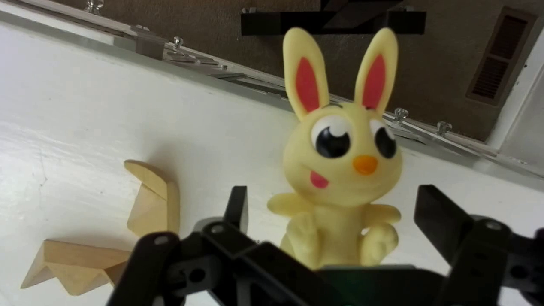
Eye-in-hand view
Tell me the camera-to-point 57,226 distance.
Approx. 20.0 cm.

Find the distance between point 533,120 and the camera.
Approx. 109.9 cm.

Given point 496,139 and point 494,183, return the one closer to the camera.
Point 494,183.

